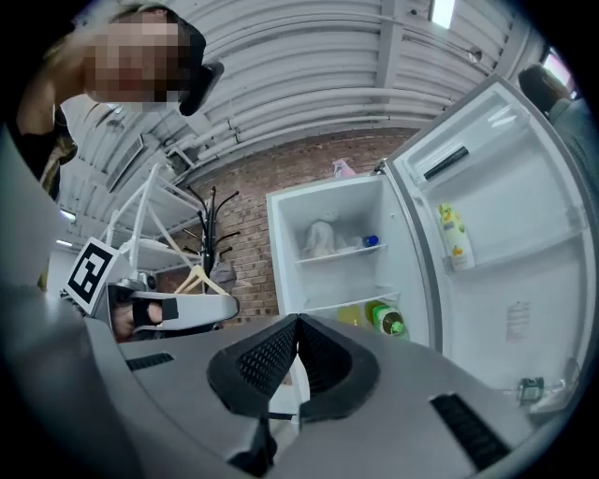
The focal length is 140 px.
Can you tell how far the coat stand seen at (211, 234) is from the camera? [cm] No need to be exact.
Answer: 69 cm
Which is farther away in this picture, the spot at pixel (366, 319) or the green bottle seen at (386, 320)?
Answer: The spot at pixel (366, 319)
